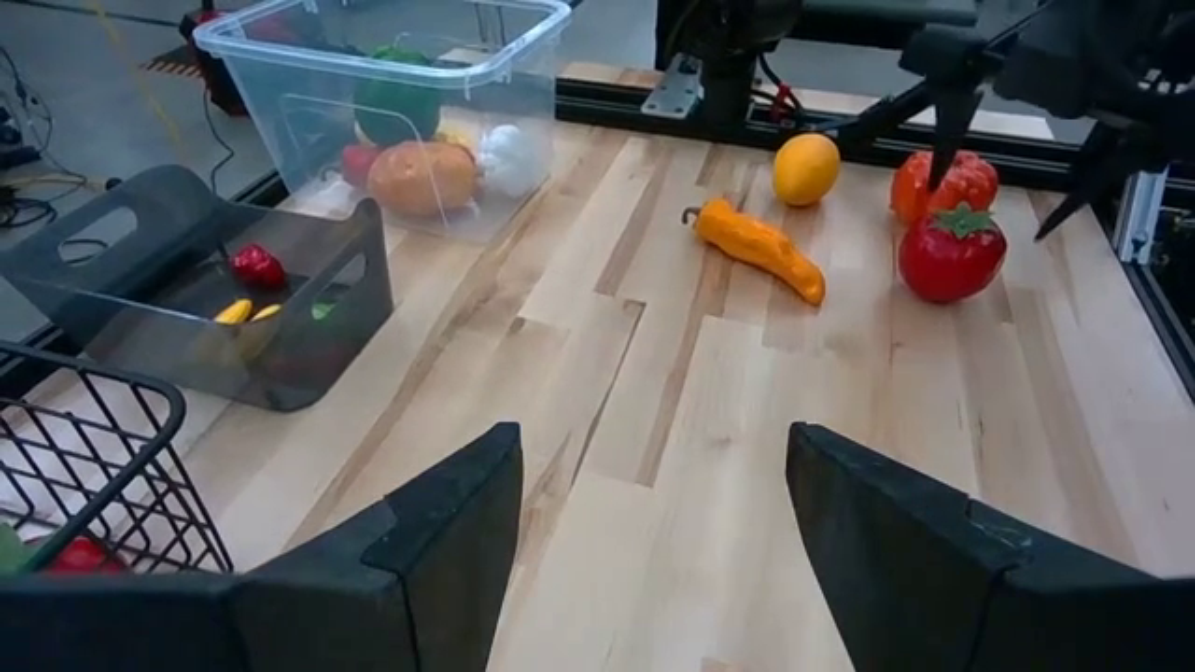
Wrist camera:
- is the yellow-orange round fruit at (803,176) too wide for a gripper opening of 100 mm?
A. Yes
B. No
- B
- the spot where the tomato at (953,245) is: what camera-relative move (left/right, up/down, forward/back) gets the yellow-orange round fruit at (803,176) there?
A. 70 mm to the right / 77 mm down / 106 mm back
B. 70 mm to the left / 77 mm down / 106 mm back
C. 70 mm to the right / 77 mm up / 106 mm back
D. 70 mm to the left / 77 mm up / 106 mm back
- A
